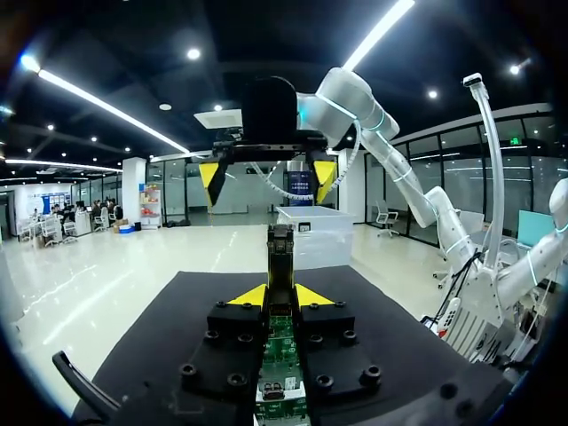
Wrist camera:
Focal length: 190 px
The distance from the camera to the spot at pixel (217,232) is 4.65m.
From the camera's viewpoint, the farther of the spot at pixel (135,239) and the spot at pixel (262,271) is the spot at pixel (135,239).
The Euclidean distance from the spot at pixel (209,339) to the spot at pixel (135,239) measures 5.21m.
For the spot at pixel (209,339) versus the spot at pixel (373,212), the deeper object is the spot at pixel (373,212).
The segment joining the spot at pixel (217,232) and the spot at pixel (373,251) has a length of 3.73m.
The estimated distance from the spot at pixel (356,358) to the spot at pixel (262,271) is 2.53m.
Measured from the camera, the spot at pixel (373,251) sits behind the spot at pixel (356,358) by 3.22m.
